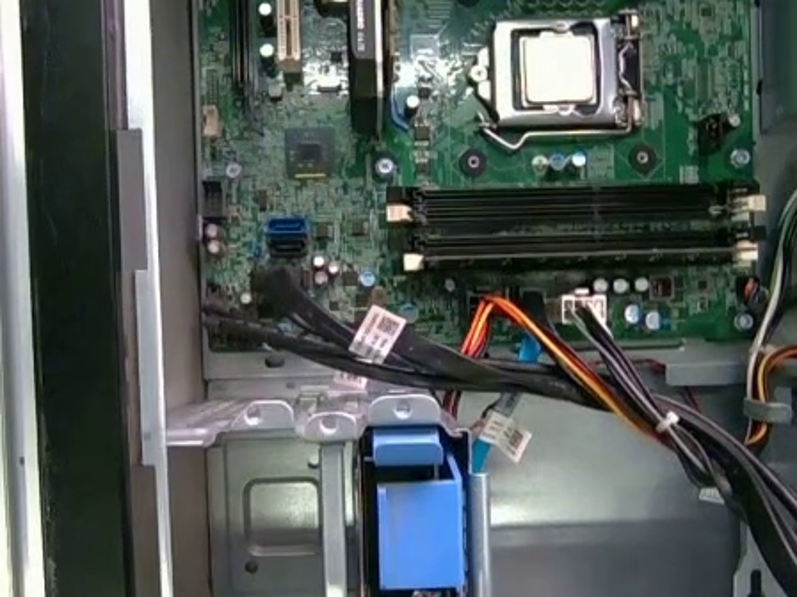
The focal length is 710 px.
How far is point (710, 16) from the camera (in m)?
0.308
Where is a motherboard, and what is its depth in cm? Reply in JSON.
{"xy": [450, 118], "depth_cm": 30.8}
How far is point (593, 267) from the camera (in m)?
0.305
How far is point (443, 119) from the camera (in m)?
0.308
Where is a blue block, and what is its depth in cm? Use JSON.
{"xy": [418, 512], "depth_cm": 17.2}
